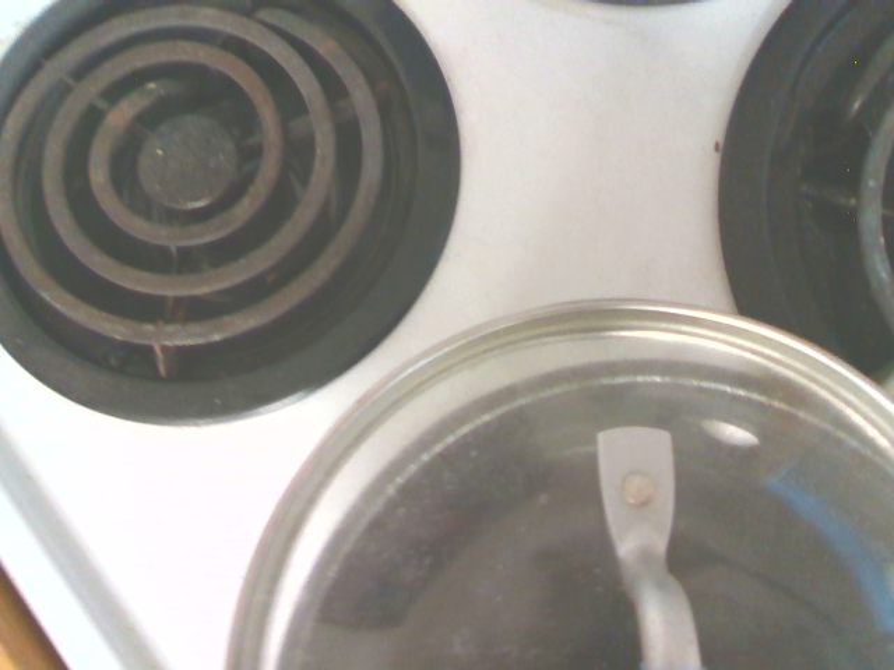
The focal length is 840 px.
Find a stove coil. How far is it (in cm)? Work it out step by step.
Position in the image: (183, 155)
Edges: (32, 290), (347, 51)
Span in pixels = √((347 - 32)² + (290 - 51)²) = 395 px
Actual span ≈ 13.5 cm
Depth = focal length × actual span / span in pixels = 840 × 13.5 / 395 = 28.7 cm
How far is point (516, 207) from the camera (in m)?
0.294
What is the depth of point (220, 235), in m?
0.287
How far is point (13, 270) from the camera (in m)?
0.295
